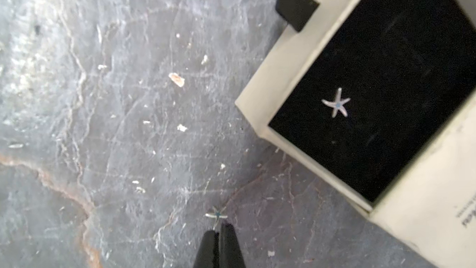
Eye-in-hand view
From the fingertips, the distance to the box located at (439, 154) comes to 3 inches.
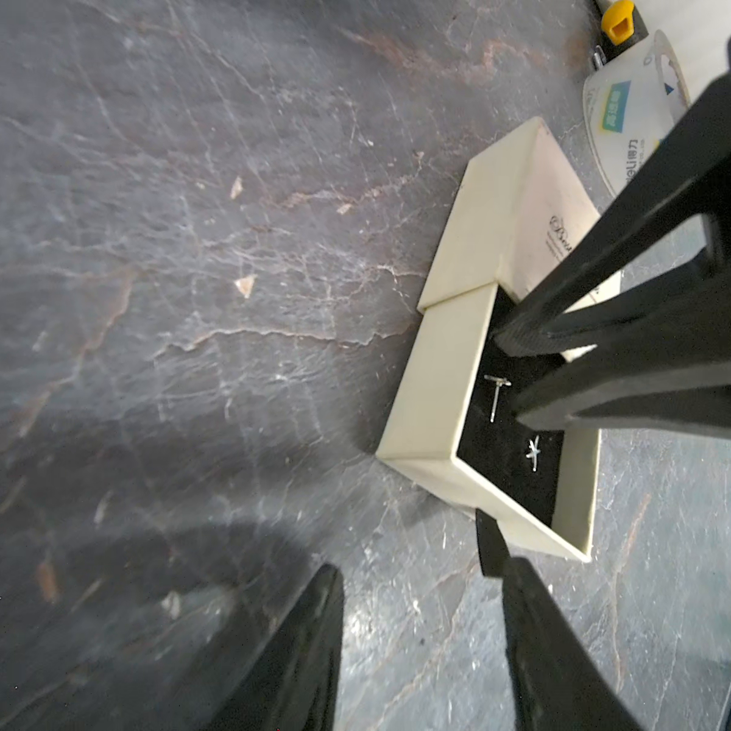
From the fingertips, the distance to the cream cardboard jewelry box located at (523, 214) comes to 4 inches.
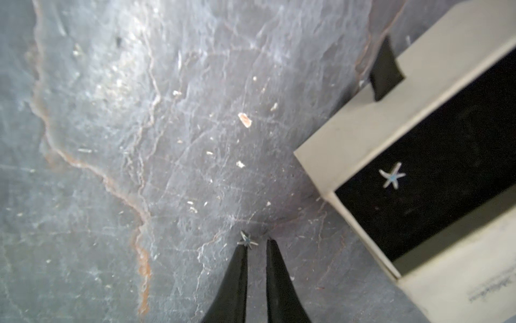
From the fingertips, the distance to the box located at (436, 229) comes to 3 inches.
